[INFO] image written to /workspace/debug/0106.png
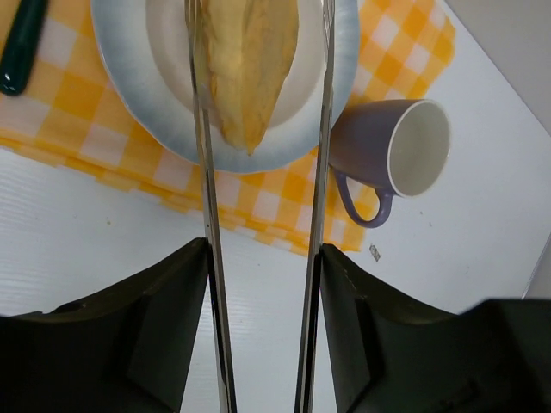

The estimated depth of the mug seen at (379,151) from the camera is 27 centimeters.
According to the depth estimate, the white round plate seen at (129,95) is 21 centimeters from the camera.
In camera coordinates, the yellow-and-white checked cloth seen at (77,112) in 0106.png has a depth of 22 centimeters.
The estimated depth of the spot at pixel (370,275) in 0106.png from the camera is 10 centimeters.
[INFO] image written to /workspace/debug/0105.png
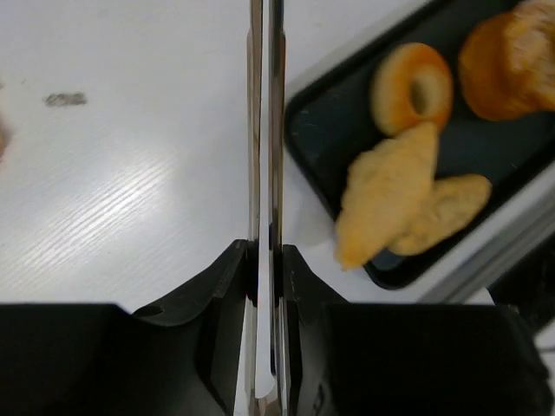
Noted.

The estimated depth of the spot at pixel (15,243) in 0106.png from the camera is 24 centimeters.
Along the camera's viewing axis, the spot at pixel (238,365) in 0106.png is 38 centimeters out.
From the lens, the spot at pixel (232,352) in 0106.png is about 37 centimeters away.
